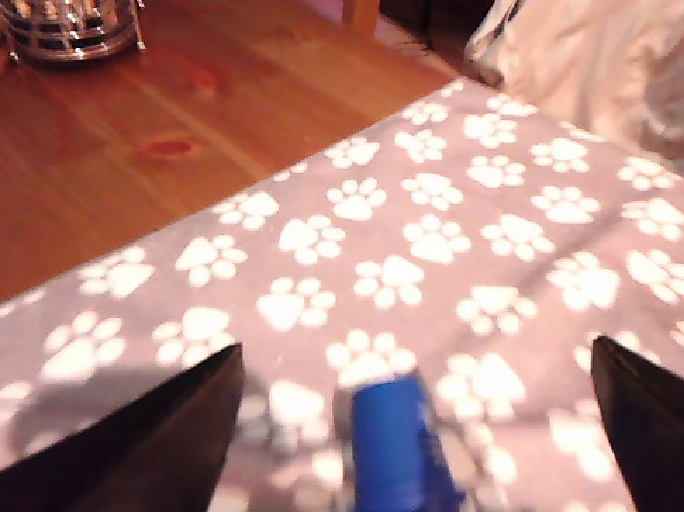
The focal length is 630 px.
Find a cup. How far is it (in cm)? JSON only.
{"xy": [407, 495], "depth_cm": 17.6}
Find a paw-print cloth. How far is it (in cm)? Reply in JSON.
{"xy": [438, 249], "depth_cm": 30.8}
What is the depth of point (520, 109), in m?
0.416
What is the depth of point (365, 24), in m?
0.730
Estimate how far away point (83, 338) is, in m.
0.257
